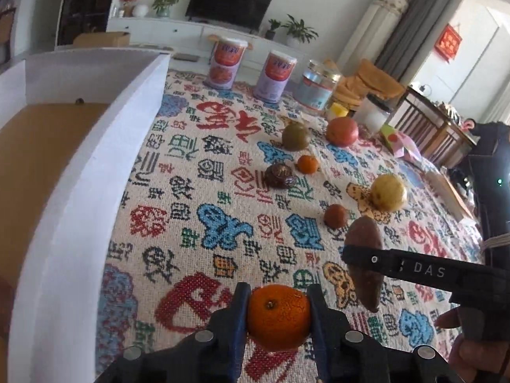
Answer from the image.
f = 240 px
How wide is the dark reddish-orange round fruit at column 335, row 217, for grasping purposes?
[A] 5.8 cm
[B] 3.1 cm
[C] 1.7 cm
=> B
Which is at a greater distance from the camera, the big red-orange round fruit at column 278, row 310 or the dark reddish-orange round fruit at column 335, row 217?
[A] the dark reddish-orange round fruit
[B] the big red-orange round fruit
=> A
